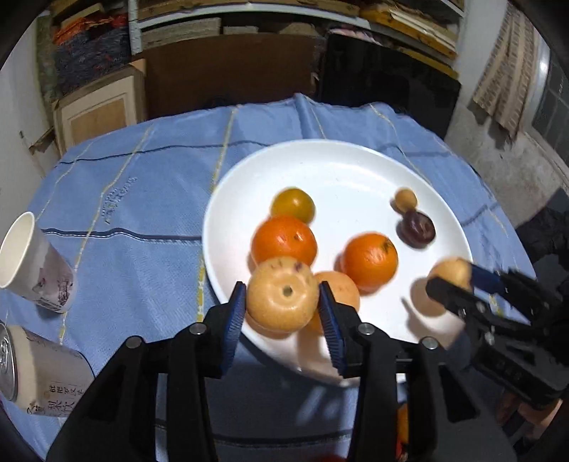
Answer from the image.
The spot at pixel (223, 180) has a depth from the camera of 18.6 centimeters.
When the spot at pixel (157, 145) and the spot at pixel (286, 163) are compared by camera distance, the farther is the spot at pixel (157, 145).
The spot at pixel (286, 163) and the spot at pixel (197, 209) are 10.6 centimeters apart.
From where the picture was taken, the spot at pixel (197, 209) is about 21.2 centimeters away.
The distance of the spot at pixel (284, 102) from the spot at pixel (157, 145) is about 26.1 centimeters.
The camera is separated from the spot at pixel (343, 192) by 23.4 centimeters.
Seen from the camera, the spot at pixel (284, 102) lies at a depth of 38.9 centimeters.
